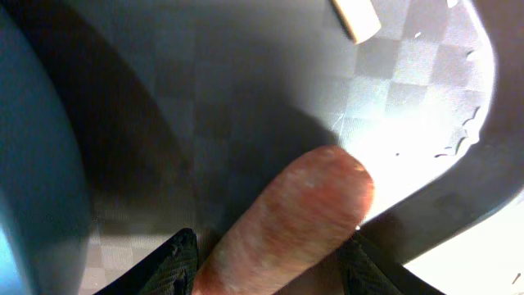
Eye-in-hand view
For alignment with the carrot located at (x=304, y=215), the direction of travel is right.
